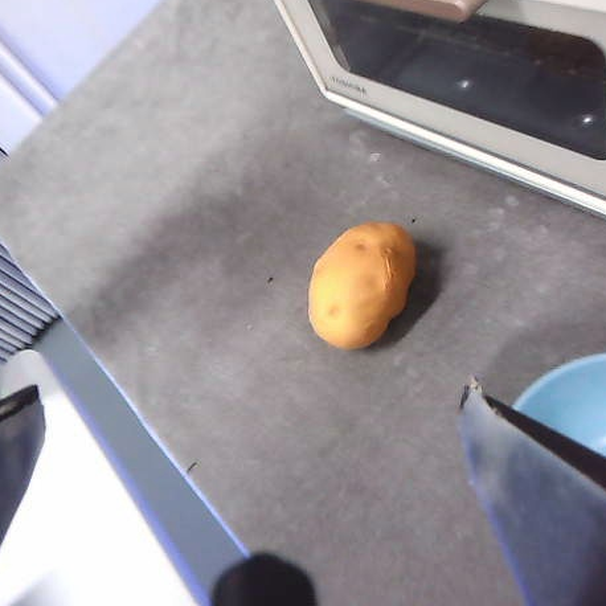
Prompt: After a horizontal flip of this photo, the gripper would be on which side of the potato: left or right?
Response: right

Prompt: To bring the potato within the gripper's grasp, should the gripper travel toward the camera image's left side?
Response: no

